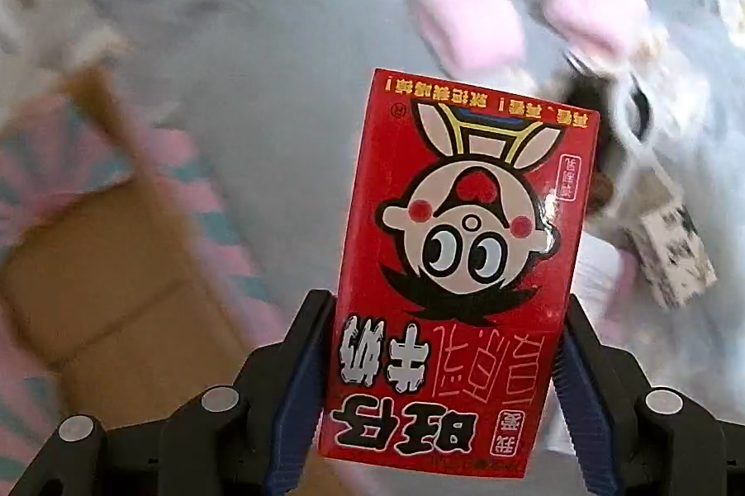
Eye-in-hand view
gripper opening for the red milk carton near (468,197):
4.6 cm
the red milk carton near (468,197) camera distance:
9.8 cm
